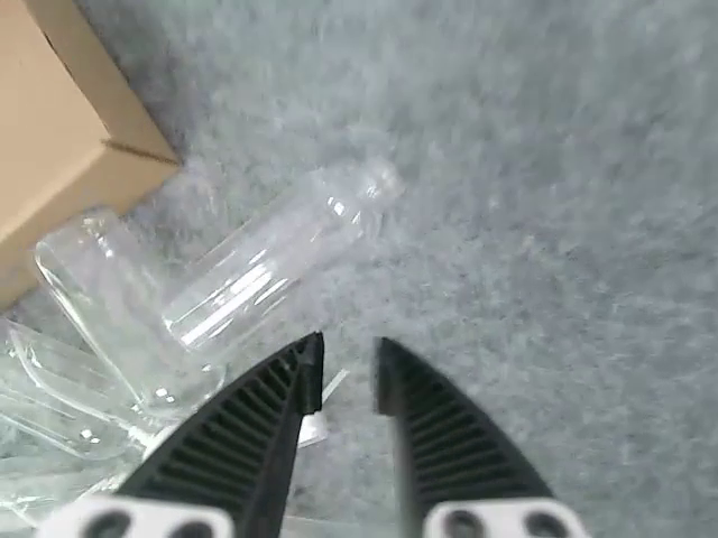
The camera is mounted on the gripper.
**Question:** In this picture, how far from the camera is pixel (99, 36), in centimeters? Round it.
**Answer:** 25 centimeters

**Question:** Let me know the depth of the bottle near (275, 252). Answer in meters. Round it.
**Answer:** 0.23 meters

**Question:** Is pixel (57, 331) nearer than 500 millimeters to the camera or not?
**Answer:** Yes

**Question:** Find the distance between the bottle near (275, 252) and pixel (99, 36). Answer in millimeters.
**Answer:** 138 millimeters

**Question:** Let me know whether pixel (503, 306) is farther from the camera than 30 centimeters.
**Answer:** No

